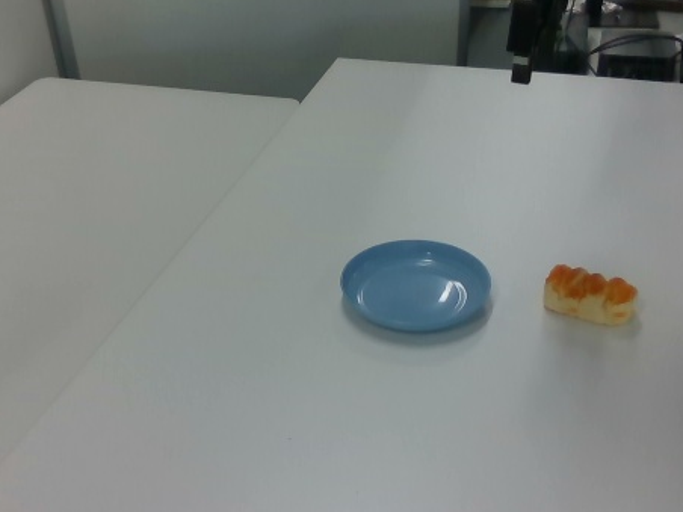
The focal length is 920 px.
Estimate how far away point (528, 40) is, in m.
1.009
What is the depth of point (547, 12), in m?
1.026
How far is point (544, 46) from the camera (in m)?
1.124
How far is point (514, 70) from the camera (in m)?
1.055
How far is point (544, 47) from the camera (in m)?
1.125
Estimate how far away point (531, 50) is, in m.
1.017
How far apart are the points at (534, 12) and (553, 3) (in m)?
0.048
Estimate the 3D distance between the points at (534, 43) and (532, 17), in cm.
4.0
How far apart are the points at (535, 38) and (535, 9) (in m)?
0.045
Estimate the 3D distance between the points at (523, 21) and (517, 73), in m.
0.068
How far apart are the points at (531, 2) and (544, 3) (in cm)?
3.8
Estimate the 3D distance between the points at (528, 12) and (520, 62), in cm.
6.6
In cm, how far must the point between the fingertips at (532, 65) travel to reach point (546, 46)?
4.4
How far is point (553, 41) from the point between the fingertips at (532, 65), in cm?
4.7
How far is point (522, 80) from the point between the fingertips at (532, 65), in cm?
5.5
